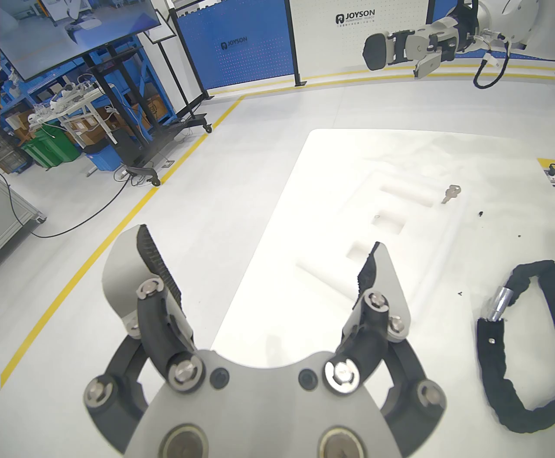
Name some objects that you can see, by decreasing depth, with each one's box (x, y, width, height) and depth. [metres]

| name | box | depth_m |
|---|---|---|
| green plastic bin | [35, 124, 45, 38] | 2.709 |
| blue partition panel | [178, 0, 116, 88] | 2.653 |
| cardboard box | [132, 94, 35, 36] | 2.619 |
| black rolling stand | [83, 45, 129, 141] | 2.294 |
| blue plastic bin | [84, 139, 38, 32] | 2.255 |
| white foam tray | [214, 131, 256, 235] | 0.348 |

